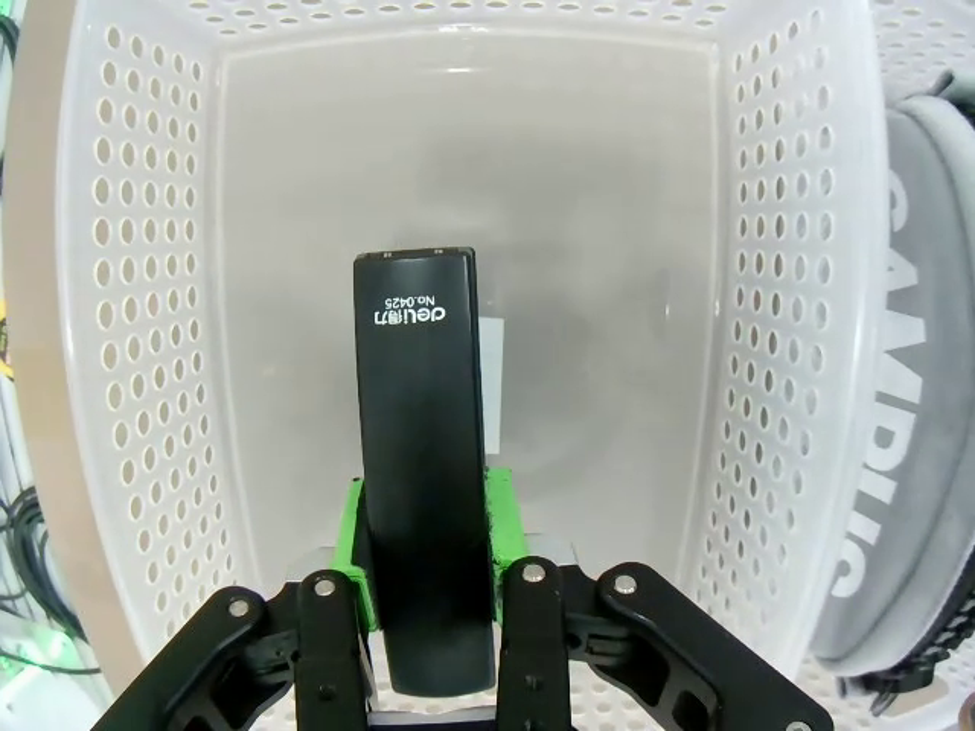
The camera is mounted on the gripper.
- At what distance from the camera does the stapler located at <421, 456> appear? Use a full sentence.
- The range from the camera to the stapler located at <421, 456> is 12.5 cm.
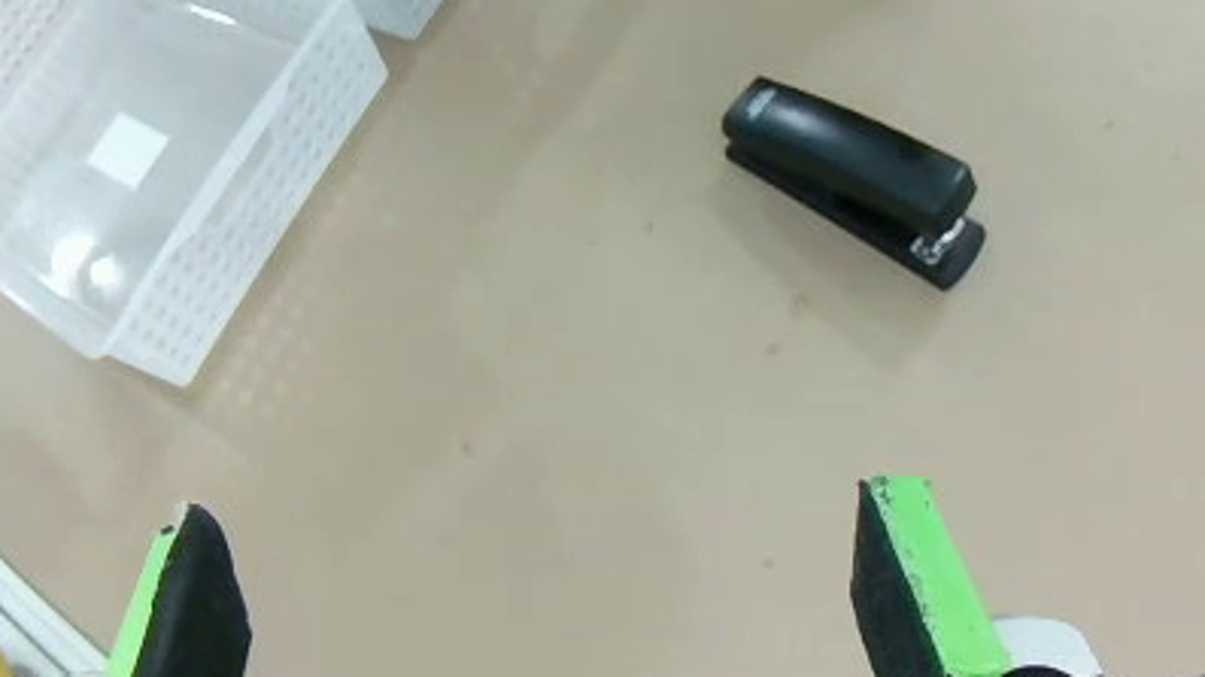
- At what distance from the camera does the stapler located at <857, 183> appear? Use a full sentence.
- The range from the camera to the stapler located at <857, 183> is 42.7 cm.
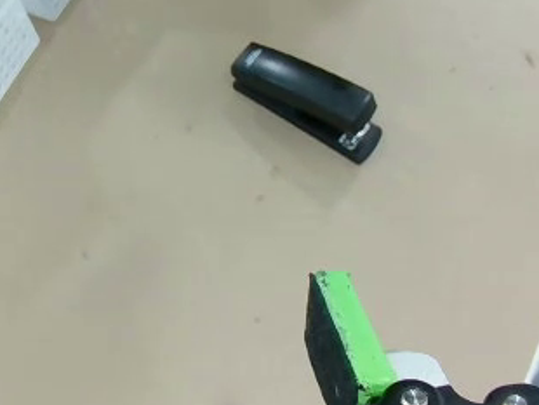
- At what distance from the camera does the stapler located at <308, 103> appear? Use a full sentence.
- The range from the camera to the stapler located at <308, 103> is 42.7 cm.
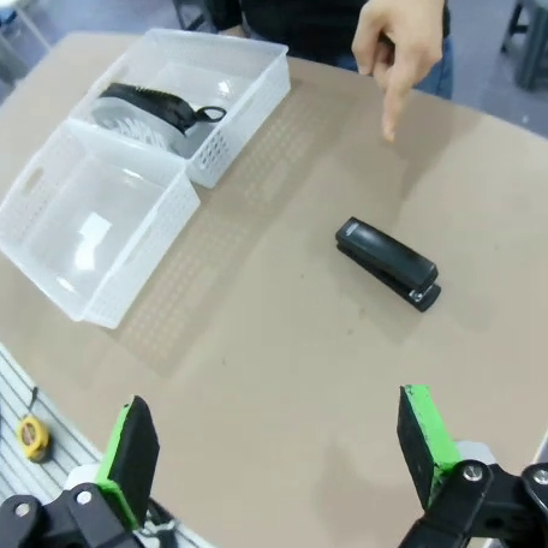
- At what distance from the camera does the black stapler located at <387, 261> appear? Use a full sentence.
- The range from the camera to the black stapler located at <387, 261> is 40.4 cm.
